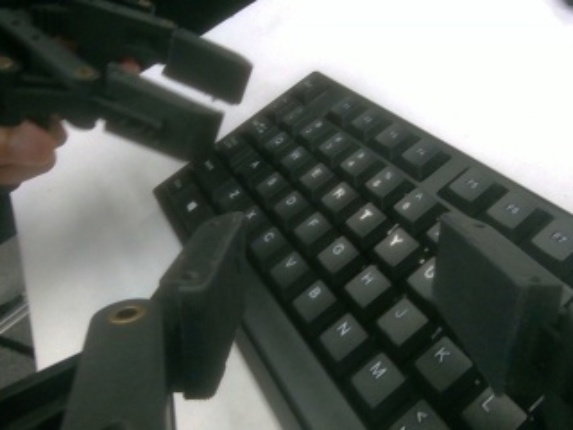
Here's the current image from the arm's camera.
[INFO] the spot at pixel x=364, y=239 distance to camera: 6.2 inches.
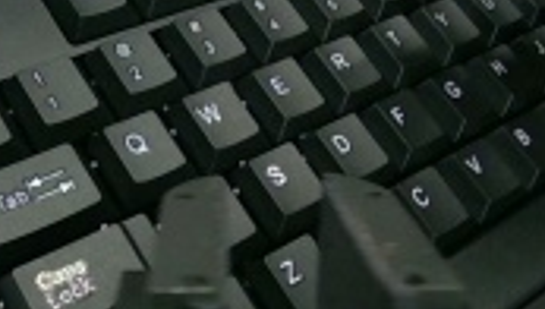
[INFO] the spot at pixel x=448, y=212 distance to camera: 6.1 inches.
